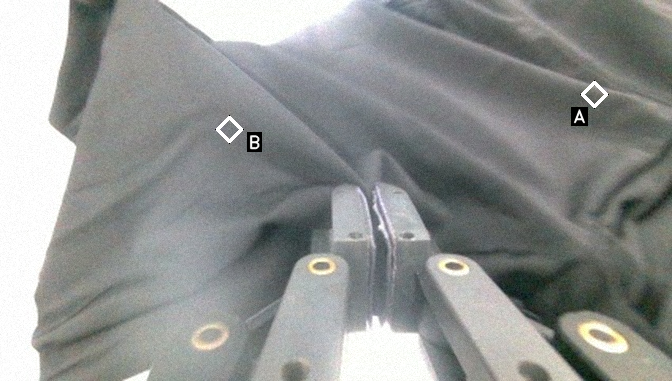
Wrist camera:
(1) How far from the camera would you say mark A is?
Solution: About 169 millimetres from the camera.
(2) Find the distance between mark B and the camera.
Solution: Looks like 153 millimetres.
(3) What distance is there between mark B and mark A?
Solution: It comes to 177 millimetres.
